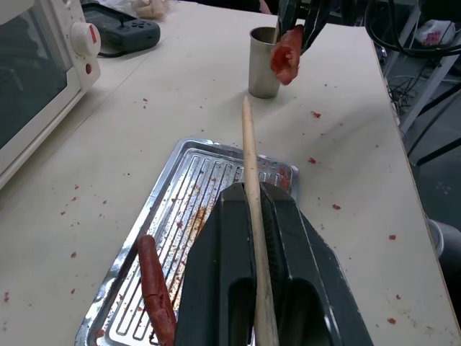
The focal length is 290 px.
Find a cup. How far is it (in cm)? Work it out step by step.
Position in the image: (264, 62)
Endpoints: (263, 27), (263, 98)
Size in the image = 98 - 27 = 71 px
True size: about 9.7 cm
Distance = focal length * true size / size in the image = 290 * 9.7 / 71 = 39.6 cm
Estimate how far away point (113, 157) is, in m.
0.319
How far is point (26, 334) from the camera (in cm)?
19.5
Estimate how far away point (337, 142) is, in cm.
36.0
